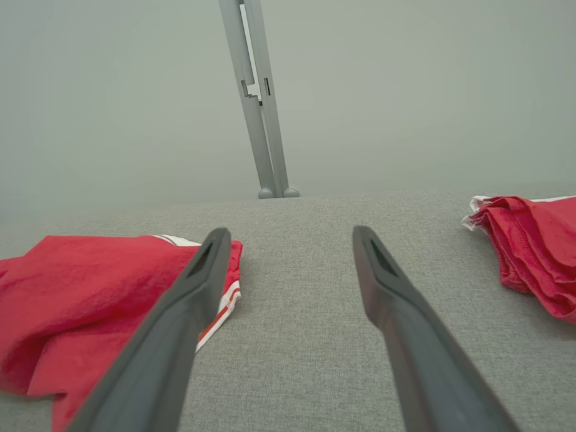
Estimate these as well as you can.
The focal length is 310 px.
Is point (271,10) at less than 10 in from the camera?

No.

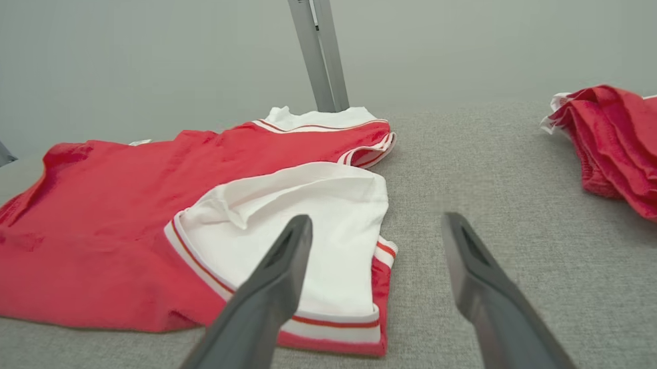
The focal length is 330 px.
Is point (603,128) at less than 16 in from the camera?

Yes.

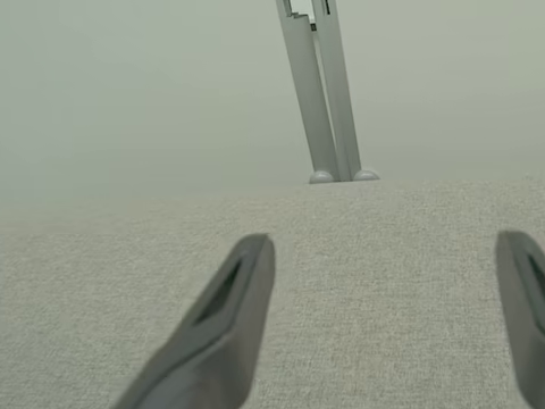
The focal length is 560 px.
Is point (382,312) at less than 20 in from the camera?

Yes.

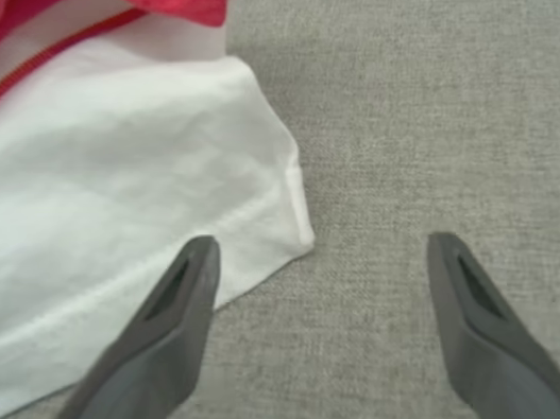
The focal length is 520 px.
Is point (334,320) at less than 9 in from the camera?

Yes.

